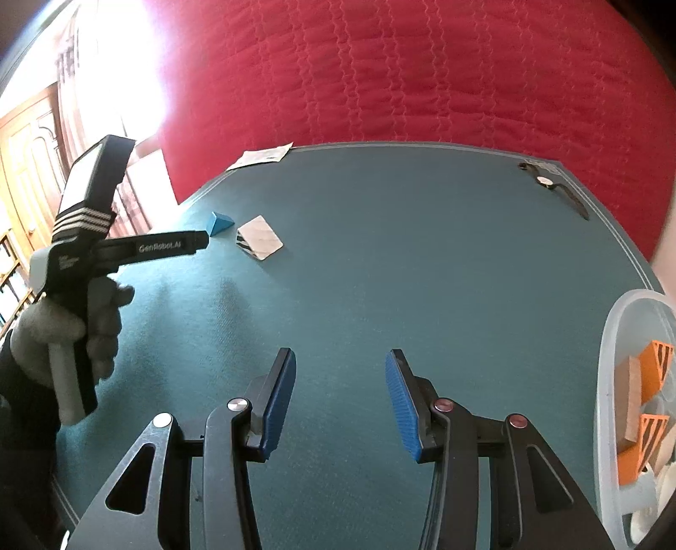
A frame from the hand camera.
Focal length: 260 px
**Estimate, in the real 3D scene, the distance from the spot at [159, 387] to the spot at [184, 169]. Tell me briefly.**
About 85.7 cm apart.

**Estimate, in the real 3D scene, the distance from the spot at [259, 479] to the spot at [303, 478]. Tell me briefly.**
About 2.5 cm apart.

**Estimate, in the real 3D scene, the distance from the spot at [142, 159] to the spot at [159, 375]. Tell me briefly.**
About 180.2 cm apart.

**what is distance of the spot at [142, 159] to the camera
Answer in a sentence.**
I'd estimate 120.1 cm.

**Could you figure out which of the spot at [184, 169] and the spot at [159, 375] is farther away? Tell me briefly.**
Farther: the spot at [184, 169]

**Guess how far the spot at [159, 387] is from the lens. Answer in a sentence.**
It's about 15.3 cm away.

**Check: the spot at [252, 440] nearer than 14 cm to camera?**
Yes

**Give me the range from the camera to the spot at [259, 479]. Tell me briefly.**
About 10.6 cm.

